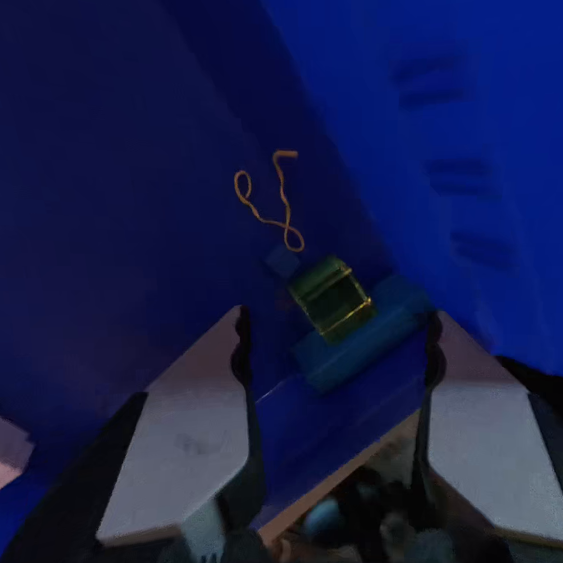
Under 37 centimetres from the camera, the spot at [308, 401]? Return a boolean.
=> true
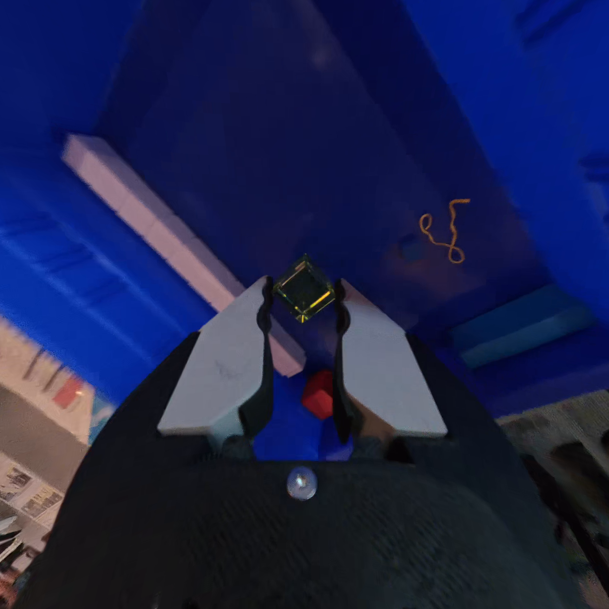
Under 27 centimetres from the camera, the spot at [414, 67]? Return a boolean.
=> true
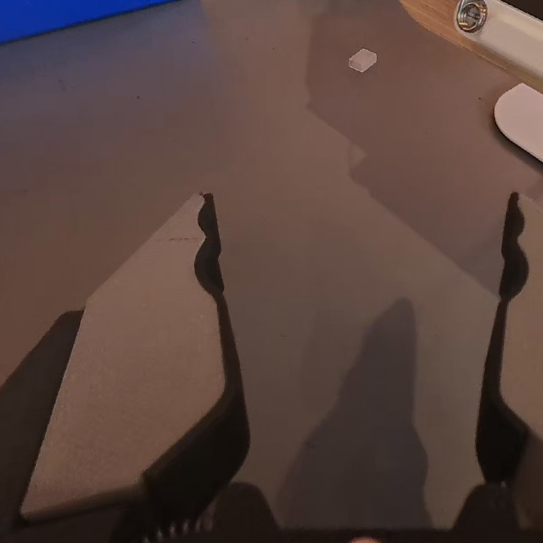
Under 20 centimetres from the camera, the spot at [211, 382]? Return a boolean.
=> true
